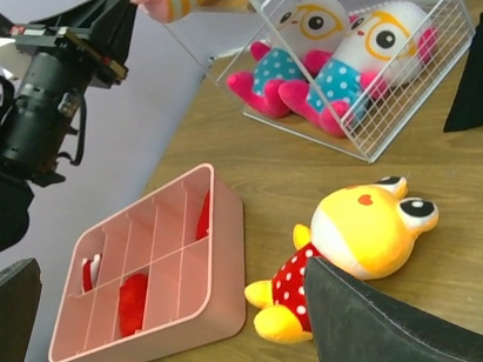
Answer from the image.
<question>lateral offset of the yellow toy at column 362, row 240 from the gripper fingers? Report lengths in inches.</question>
<answer>6 right</answer>
<question>how far in front of the tool tip is the yellow toy at column 362, row 240, along the approach
Report lengths in inches.</question>
<answer>7</answer>
